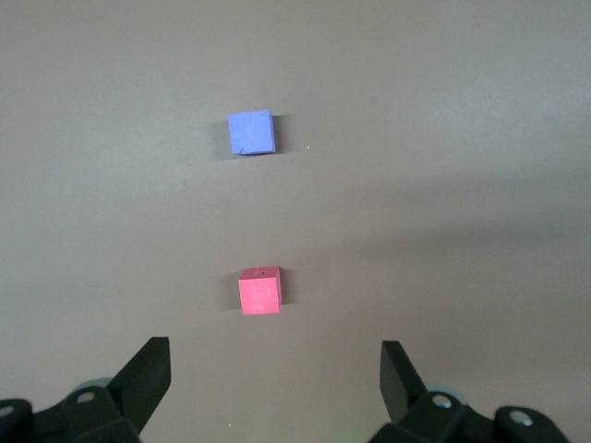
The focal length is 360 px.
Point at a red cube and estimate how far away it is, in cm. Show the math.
Position in the image: (259, 292)
Edge pixels: (258, 267), (261, 314)
Apparent size = √((261 - 258)² + (314 - 267)²) = 47 px
True size ≈ 7.8 cm
Depth = focal length × true size / apparent size = 360 × 7.8 / 47 = 59.7 cm
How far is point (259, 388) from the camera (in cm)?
65.4
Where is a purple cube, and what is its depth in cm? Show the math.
Position in the image: (251, 134)
Edge pixels: (230, 135), (272, 130)
Apparent size = √((272 - 230)² + (135 - 130)²) = 42 px
True size ≈ 6.2 cm
Depth = focal length × true size / apparent size = 360 × 6.2 / 42 = 53.1 cm
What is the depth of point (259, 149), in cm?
52.6
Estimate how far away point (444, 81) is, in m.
0.561
